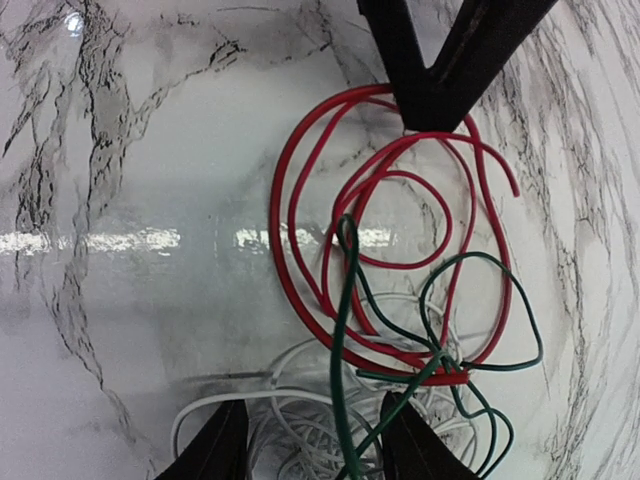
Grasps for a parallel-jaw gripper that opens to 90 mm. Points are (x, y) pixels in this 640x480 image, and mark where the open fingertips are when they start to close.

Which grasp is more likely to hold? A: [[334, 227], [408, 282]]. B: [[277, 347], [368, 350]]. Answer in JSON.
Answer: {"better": "B", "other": "slips"}

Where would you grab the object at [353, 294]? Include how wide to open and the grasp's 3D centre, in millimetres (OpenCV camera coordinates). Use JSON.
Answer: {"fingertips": [[292, 303], [374, 335]], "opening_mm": 30, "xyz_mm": [7, 26, 104]}

